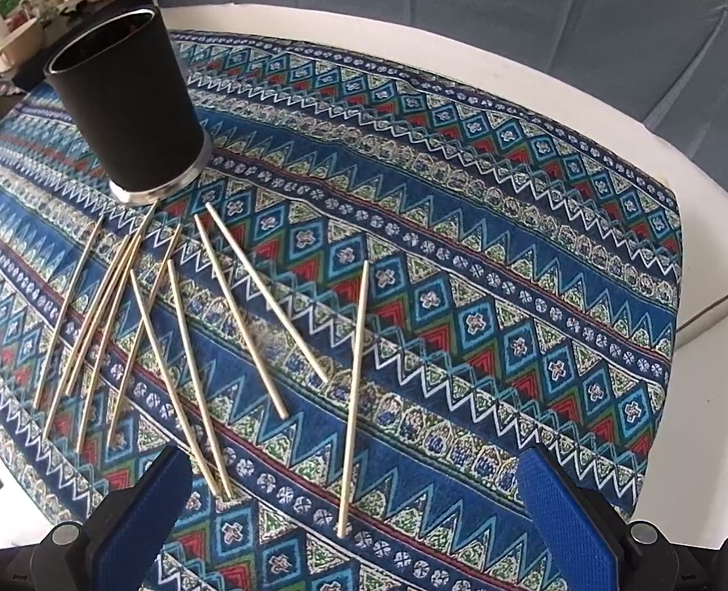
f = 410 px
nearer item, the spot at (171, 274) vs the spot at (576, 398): the spot at (576, 398)
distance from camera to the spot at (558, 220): 34 cm
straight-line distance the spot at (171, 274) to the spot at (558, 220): 34 cm
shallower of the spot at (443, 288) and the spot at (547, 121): the spot at (443, 288)
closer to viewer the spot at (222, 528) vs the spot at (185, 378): the spot at (222, 528)
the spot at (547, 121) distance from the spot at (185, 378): 43 cm
